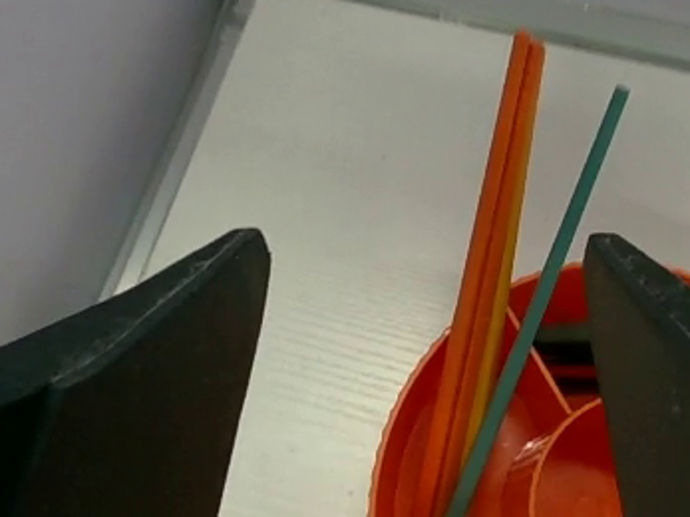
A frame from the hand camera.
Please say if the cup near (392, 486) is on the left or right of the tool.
left
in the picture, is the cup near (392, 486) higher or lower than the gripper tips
lower
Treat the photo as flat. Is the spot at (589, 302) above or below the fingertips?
below
